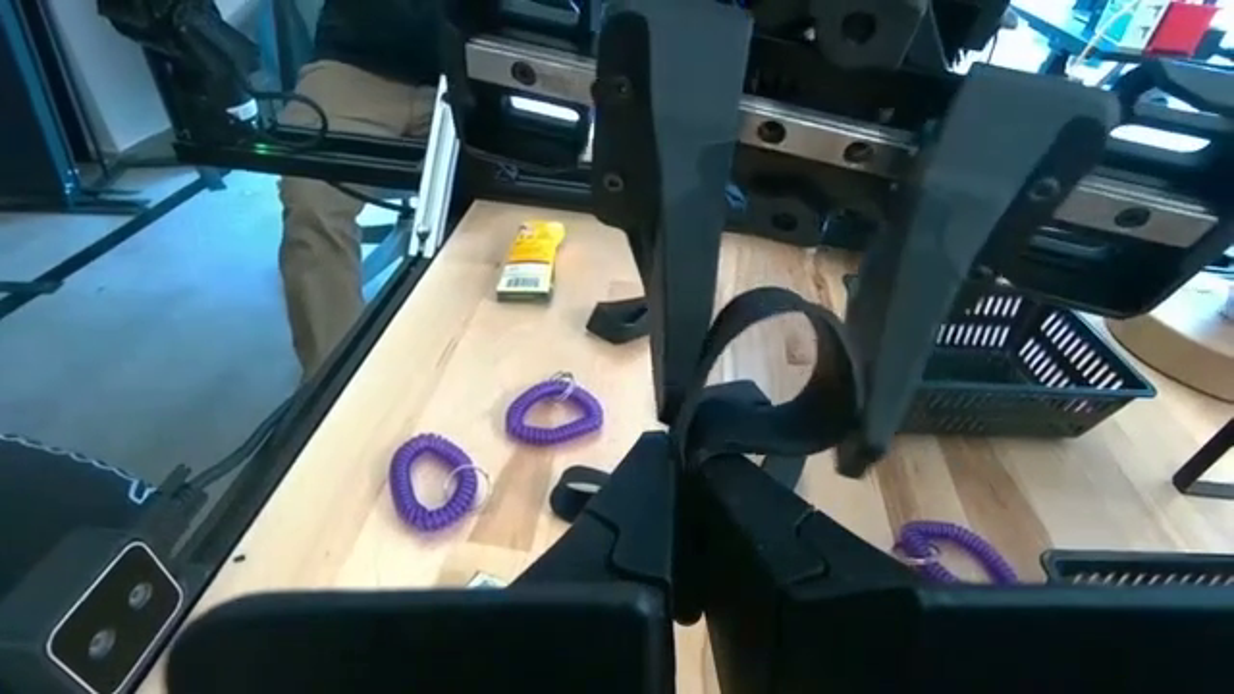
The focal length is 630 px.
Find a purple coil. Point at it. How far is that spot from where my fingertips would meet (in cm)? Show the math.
Where the fingertips would meet: at (689, 452), depth ≈ 10.9 cm
Purple coil: at (427, 519), depth ≈ 29.7 cm
Forward = object depth - fingertip depth = 29.7 - 10.9 = 18.8 cm
Right of the fingertips ≈ -10.7 cm
Down from the fingertips ≈ 6.4 cm
Distance = √(forward² + right² + down²) = √(18.8² + (-10.7)² + 6.4²) = 22.6 cm
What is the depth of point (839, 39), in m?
0.130
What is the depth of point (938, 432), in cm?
38.0
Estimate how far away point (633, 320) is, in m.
0.431
